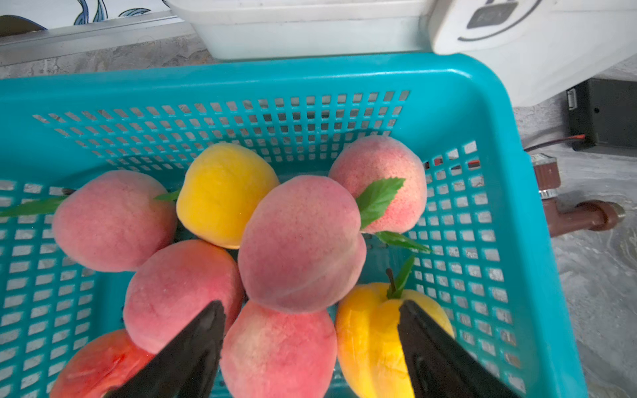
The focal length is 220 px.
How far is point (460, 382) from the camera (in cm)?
6.2
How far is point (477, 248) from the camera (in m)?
0.142
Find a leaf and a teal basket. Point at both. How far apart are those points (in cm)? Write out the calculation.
Leaf: pixel (377, 196), depth ~ 13.1 cm
Teal basket: pixel (85, 125), depth ~ 15.5 cm
Offset in the image plane ~ 20.2 cm
Depth offset = 15.5 - 13.1 = 2.4 cm
Distance = sqrt(offset in the image plane**2 + depth offset**2) = sqrt(20.2**2 + 2.4**2) = 20.3 cm
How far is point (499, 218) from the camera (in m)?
0.128
